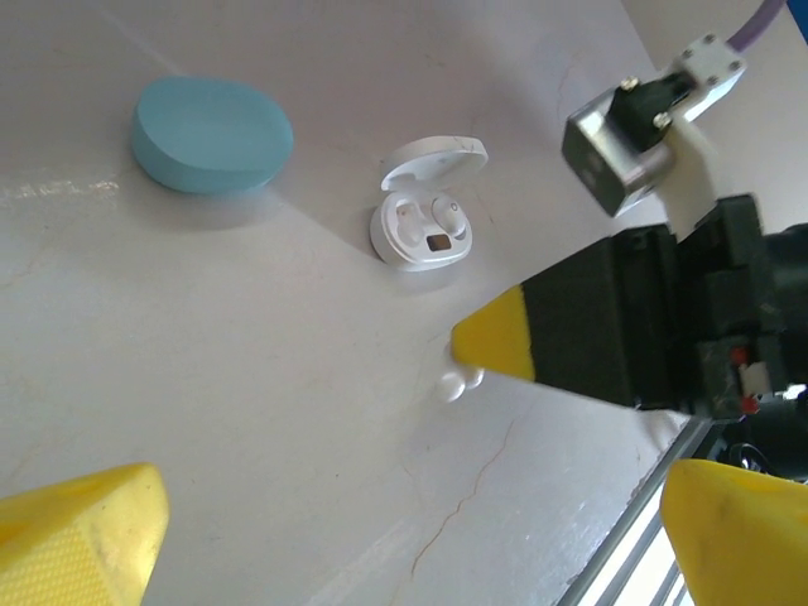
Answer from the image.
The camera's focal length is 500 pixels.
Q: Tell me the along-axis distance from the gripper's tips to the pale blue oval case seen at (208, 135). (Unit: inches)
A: 4.8
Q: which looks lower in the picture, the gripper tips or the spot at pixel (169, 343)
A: the gripper tips
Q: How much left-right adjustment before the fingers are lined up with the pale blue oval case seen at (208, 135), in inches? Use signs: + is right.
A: -2.9
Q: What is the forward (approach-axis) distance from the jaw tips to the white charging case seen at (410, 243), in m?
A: 0.156
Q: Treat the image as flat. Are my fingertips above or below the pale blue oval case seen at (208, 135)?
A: below
